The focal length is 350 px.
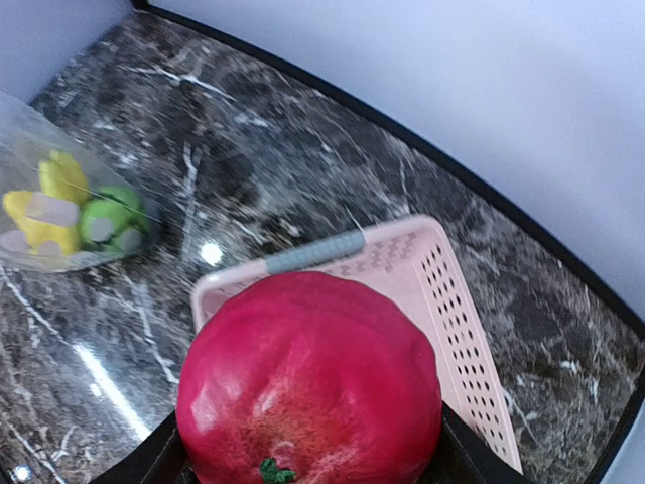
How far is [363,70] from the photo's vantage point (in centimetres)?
39.5

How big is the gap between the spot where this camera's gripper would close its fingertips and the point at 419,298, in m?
0.256

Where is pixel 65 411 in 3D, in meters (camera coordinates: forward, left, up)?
(0.308, 0.300, -0.205)

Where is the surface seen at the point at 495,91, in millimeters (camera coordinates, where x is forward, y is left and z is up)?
(282, -177, 147)

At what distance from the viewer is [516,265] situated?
332 millimetres

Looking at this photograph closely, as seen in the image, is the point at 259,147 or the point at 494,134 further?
the point at 259,147

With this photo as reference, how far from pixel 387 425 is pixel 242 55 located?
53.7cm

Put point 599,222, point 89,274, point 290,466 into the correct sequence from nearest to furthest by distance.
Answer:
1. point 290,466
2. point 599,222
3. point 89,274

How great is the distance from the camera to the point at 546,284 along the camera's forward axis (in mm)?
321

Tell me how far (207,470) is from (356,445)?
0.114 ft

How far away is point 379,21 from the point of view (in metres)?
0.313

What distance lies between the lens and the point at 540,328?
0.307m

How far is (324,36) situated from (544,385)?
48.4cm

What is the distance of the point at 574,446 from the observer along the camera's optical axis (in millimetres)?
255

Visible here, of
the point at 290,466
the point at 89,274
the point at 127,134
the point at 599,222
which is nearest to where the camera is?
the point at 290,466

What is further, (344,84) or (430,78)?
(344,84)

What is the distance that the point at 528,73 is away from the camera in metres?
0.238

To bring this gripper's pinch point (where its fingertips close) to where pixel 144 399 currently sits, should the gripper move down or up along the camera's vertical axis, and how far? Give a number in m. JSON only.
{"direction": "down", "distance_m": 0.116}

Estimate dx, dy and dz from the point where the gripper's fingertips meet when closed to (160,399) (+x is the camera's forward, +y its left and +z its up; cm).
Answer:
(21.8, 16.0, -11.2)

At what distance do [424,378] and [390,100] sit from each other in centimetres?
39.5

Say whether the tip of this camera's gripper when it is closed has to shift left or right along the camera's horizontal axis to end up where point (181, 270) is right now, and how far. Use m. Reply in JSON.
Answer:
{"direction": "left", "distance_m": 0.144}

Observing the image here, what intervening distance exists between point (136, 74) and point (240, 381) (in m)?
0.602

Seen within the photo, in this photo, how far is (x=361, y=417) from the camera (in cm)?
6.3

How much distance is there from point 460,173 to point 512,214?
7.9 centimetres

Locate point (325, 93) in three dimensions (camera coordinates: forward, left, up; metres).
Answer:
(0.430, -0.016, 0.198)

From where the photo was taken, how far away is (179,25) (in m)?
0.527

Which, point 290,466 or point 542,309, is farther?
point 542,309
